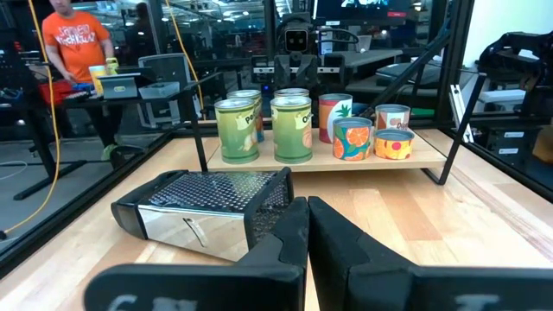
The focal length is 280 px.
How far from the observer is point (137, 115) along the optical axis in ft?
10.895

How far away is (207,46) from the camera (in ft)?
11.433

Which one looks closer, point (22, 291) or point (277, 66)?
point (22, 291)

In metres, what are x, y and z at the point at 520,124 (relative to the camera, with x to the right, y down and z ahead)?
(0.624, -0.087, 0.716)

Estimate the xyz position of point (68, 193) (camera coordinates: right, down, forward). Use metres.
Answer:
(-1.960, 0.323, 2.579)

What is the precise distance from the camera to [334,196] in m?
0.452

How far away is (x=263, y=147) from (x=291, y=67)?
16.3cm

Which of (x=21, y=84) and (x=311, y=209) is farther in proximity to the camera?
(x=21, y=84)

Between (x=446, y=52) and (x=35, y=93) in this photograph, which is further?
(x=35, y=93)

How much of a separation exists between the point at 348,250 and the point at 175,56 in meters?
3.151

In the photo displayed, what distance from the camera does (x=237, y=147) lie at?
465 mm

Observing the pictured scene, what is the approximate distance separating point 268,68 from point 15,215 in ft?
9.079

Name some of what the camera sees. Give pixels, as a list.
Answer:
- person (75, 43)

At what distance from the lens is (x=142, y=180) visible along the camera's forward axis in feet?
1.803

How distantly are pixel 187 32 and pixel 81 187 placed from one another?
83.95 inches

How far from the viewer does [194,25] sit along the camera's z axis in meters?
3.430

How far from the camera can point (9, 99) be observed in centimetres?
205.5

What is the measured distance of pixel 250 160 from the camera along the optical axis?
1.579 feet
